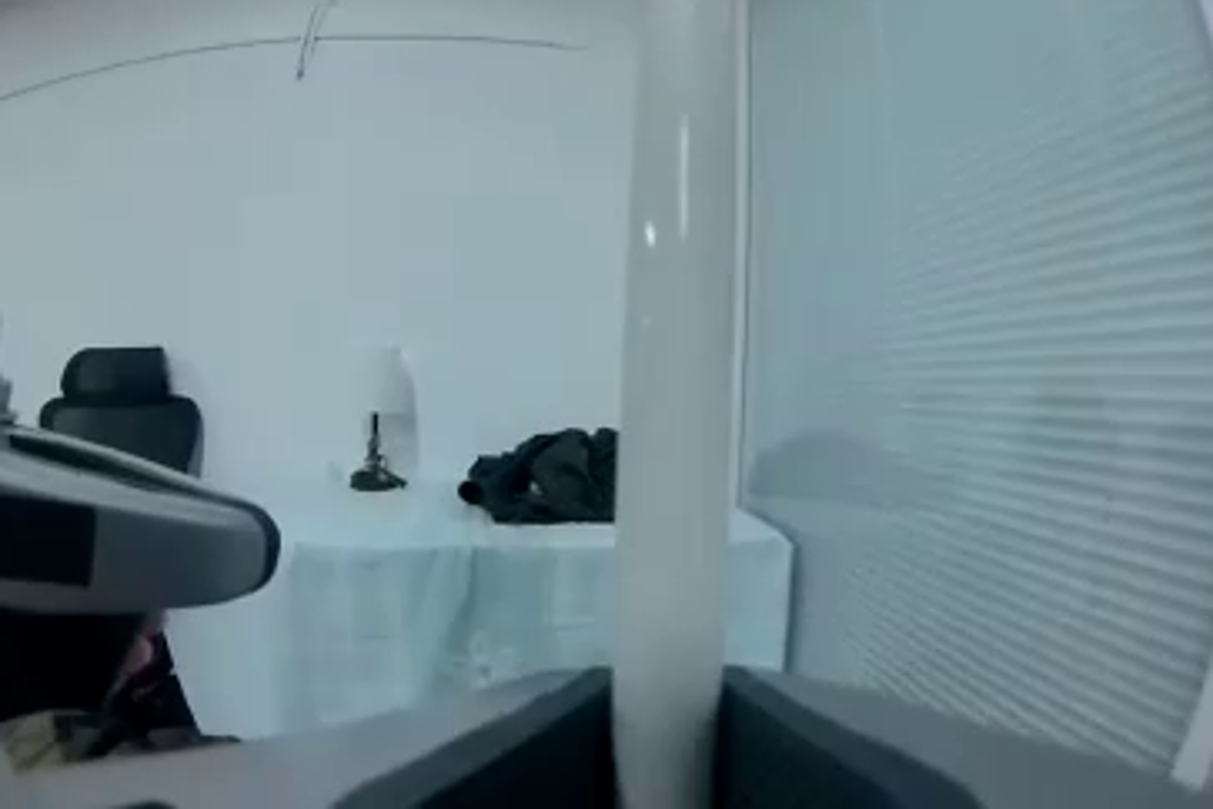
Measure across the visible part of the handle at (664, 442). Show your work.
Actual size ≈ 2.1 cm
Opposite edges: (618, 440), (729, 445)
Size in pixels = √((729 - 618)² + (445 - 440)²) = 111 px
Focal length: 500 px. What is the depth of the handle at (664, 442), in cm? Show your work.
Distance from the camera = focal length × actual size / size in pixels = 500 × 2.1 / 111 = 9.5 cm
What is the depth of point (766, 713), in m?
0.078
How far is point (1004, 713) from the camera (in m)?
0.511
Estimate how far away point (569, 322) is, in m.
1.383
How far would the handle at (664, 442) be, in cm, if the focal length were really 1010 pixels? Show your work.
Distance from the camera = focal length × actual size / size in pixels = 1010 × 2.1 / 111 = 19.1 cm
